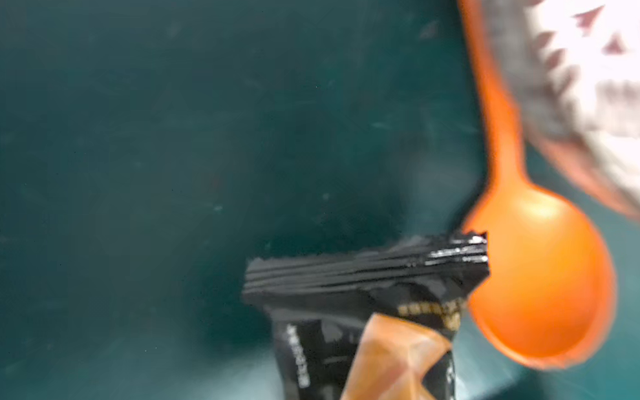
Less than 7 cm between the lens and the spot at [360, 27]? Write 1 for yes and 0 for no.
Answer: 0
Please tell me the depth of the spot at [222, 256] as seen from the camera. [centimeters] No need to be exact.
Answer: 11 cm
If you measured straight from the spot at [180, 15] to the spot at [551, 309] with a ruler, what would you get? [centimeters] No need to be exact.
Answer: 12 cm
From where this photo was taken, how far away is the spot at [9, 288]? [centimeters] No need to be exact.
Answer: 11 cm
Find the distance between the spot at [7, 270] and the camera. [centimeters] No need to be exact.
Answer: 11 cm
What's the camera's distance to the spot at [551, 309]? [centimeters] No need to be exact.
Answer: 11 cm
